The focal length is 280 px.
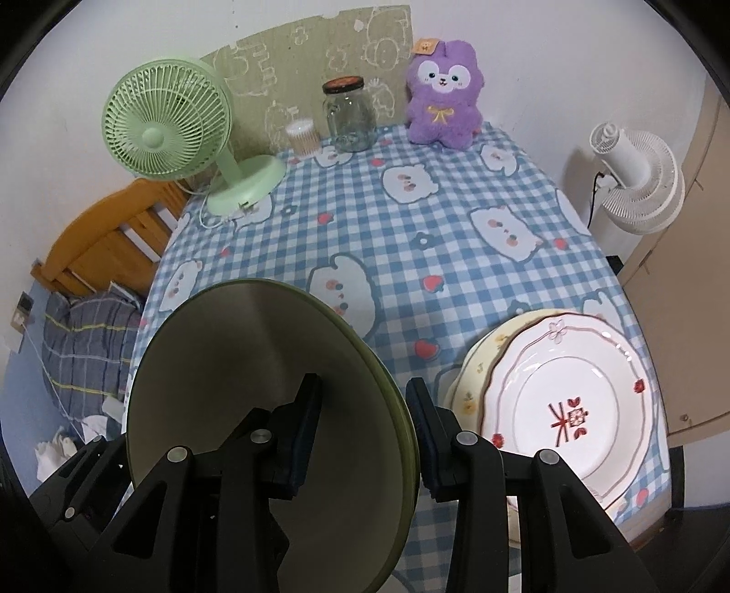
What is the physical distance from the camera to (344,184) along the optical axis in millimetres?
415

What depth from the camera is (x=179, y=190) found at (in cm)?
51.2

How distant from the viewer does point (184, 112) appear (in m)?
0.230

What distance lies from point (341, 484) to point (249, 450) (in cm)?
6.0

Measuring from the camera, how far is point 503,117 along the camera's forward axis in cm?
46.5

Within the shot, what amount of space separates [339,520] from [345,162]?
0.502 m

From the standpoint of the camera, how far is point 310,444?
8.8 cm

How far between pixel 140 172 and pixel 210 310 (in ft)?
1.338

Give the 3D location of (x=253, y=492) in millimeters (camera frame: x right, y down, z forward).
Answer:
(-27, 45, 56)

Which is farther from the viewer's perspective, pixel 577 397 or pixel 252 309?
pixel 577 397

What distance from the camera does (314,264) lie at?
13.47 inches

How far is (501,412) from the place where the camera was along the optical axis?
7.43 inches

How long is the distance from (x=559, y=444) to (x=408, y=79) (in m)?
0.574

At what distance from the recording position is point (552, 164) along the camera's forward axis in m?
0.566

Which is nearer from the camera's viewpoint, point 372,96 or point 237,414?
point 237,414

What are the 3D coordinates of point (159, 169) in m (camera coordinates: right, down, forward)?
(-0.304, -0.214, 0.296)

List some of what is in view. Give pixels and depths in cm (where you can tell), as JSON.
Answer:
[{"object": "white floor fan", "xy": [639, 182]}, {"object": "cotton swab tub", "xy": [301, 137], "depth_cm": 43.5}, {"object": "glass jar", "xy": [348, 118]}, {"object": "green desk fan", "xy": [169, 137], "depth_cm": 25.3}, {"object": "purple plush toy", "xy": [443, 95], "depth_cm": 35.1}]

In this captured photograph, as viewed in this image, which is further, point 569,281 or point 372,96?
point 372,96
